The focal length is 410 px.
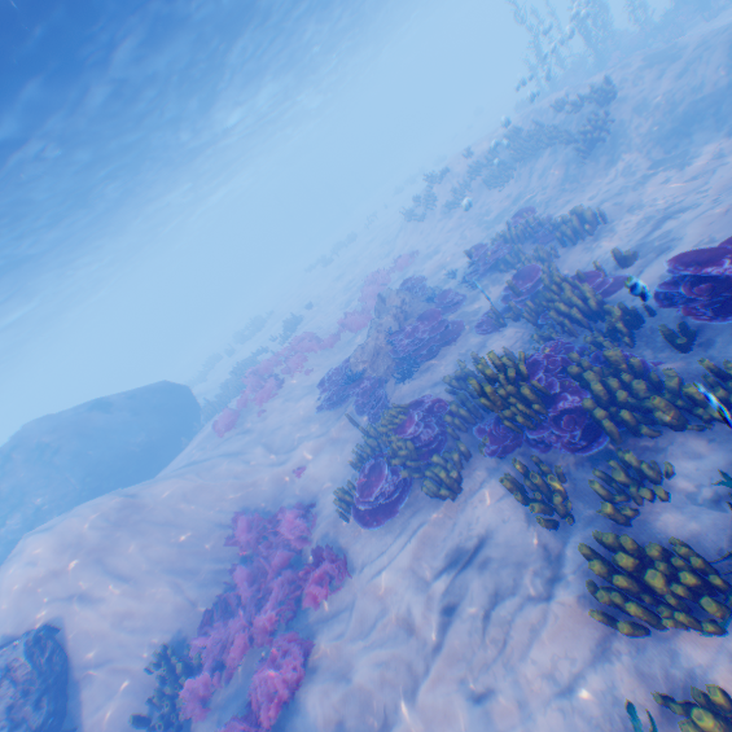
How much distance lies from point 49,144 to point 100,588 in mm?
14609

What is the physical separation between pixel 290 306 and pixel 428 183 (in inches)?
612

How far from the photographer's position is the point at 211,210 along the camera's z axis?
59573mm

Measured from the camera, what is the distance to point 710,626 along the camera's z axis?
13.5 ft

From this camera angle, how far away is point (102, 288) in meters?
47.8

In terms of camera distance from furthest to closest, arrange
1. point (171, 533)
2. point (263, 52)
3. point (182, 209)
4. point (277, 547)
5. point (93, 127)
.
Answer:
point (182, 209), point (263, 52), point (93, 127), point (171, 533), point (277, 547)

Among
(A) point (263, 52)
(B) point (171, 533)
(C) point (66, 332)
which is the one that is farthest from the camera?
(C) point (66, 332)

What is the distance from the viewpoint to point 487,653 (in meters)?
5.89

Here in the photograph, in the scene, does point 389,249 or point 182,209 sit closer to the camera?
point 389,249

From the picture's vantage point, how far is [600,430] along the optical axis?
6.38m

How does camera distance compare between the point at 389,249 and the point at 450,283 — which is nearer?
the point at 450,283

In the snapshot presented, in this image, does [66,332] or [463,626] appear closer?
[463,626]

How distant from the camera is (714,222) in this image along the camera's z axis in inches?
310

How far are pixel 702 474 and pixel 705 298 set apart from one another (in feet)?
7.38

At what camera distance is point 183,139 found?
24363 millimetres

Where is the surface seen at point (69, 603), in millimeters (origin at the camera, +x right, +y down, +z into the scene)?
(-6946, 5544, 10020)

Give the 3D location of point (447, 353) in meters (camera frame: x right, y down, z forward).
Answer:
(2.50, -0.41, 12.56)

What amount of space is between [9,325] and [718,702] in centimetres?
4137

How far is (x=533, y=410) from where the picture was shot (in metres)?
6.98

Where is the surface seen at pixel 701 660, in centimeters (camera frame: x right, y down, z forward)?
(345, 301, 425)

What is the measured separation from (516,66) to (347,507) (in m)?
76.6

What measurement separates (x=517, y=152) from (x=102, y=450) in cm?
2380

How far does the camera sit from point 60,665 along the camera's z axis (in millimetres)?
9342
